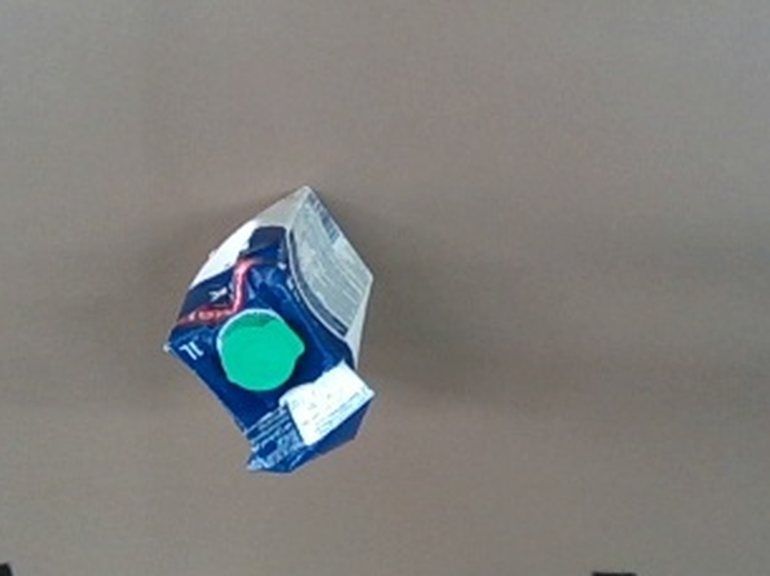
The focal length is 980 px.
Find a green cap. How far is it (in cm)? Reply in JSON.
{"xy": [260, 350], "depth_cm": 39.8}
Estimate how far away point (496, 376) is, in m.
0.606
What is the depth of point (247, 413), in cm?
40.6
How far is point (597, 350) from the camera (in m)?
0.603
